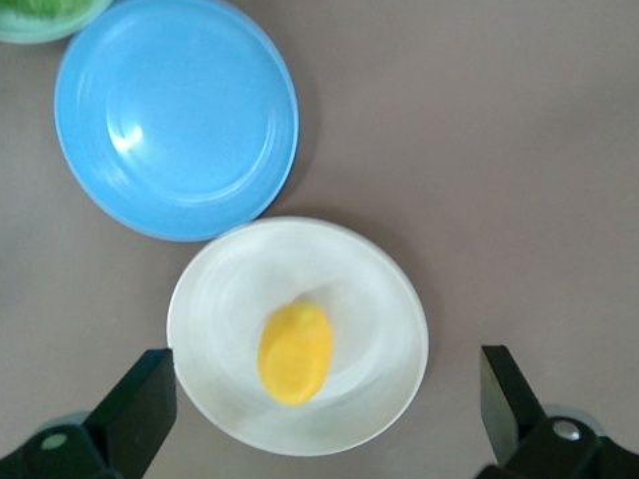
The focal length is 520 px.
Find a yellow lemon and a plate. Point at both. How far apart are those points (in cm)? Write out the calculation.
Yellow lemon: pixel (295, 352), depth: about 40.8 cm
Plate: pixel (268, 262), depth: about 44.7 cm
Gap in the image plane: about 7.0 cm
Depth gap = 44.7 - 40.8 = 3.9 cm
Total distance = sqrt(gap in the image plane^2 + depth gap^2) = sqrt(7.0^2 + 3.9^2) = 8.0 cm
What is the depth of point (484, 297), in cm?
45.0
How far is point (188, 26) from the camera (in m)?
0.40
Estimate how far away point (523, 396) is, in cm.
11.9
